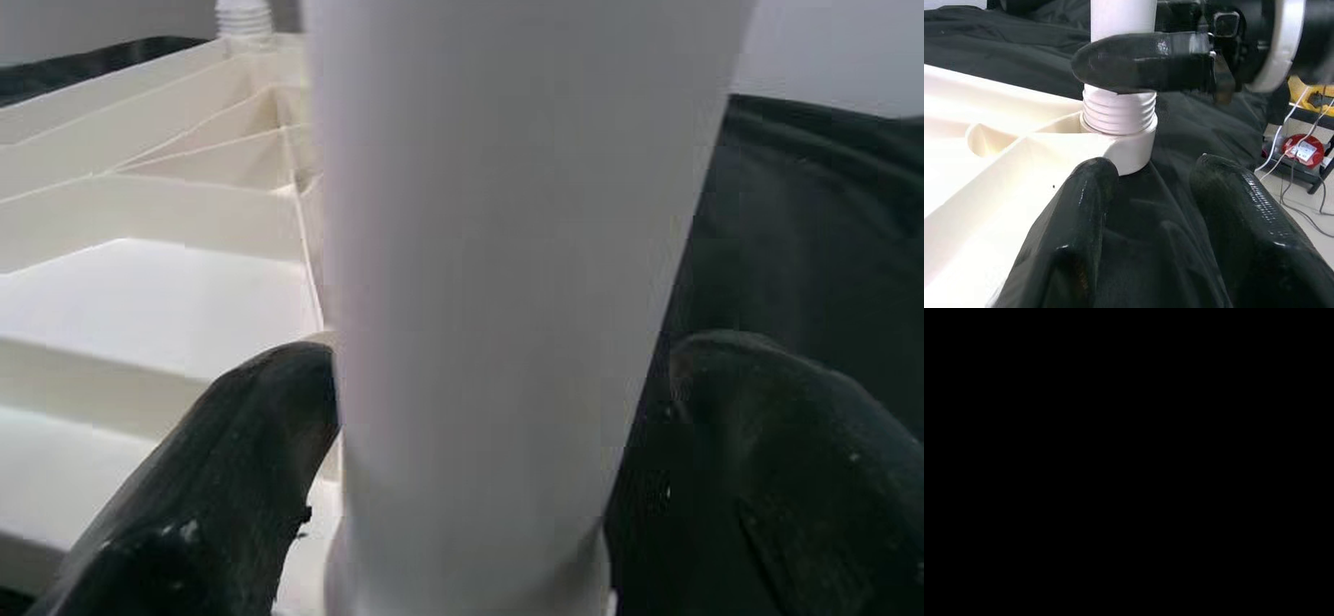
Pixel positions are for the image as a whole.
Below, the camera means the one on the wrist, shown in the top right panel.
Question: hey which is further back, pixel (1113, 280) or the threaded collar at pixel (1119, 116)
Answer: The threaded collar at pixel (1119, 116) is more distant.

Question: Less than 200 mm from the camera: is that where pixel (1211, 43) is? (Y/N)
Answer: Y.

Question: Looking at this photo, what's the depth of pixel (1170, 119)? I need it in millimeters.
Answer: 264 mm from the camera.

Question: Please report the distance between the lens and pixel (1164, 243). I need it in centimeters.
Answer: Depth: 15.6 cm.

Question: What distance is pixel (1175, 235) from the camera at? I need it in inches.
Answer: Somewhere near 6.3 in.

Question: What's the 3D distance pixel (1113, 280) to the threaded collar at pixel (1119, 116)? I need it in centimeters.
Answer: My estimate is 9.2 cm.

